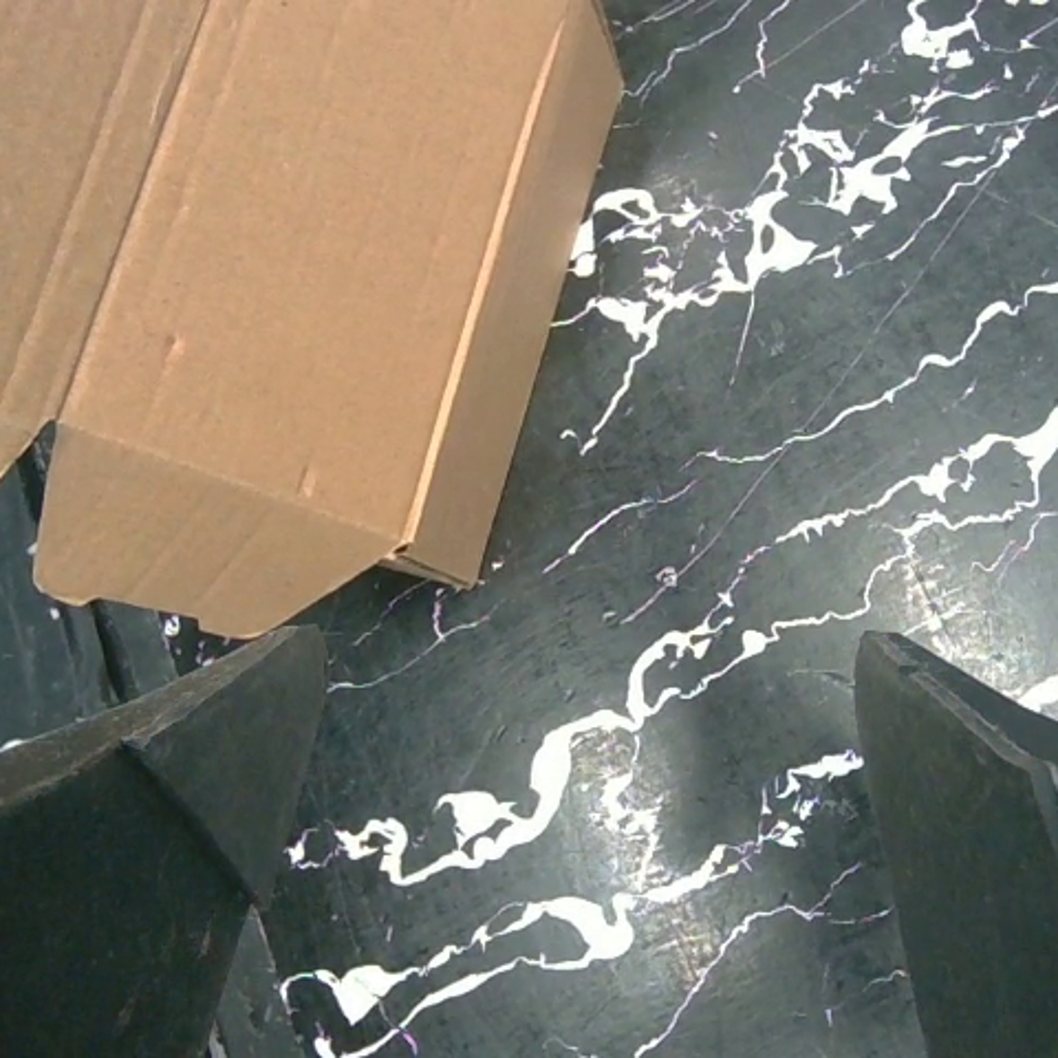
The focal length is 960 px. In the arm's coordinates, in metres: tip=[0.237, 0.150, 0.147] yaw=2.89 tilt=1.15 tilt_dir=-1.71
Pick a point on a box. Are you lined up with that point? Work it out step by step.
Box: at (179, 225)
Spot straight below the gripper: (707, 717)
Gap right in the picture ≈ -0.090 m
Gap up in the picture ≈ 0.094 m
Picture right, in the arm's axes = (cos(yaw), sin(yaw)) = (cos(2.89), sin(2.89)) = (-0.969, 0.249)
Picture up, in the arm's axes = (-sin(yaw), cos(yaw)) = (-0.249, -0.969)
Move = gap right · picture right + gap up · picture up = -0.090 · (-0.969, 0.249) + 0.094 · (-0.249, -0.969) = (0.064, -0.113) m
Goal = tip + move = (0.237, 0.150) + (0.064, -0.113) = (0.301, 0.037) m
Distance to move = √(0.064² + (-0.113)²) = 0.130 m
Lined up (within 0.02 m)? 0.130 ≥ 0.02, so no
